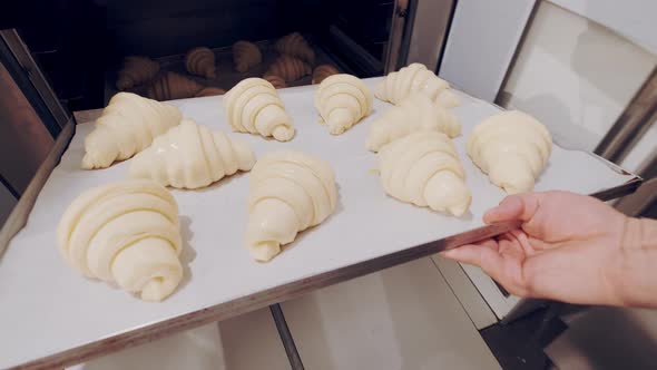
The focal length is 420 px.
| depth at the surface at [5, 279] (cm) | 41 |
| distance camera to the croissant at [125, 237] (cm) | 39 |
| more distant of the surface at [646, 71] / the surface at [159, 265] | surface at [646, 71] |
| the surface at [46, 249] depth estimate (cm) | 44 |
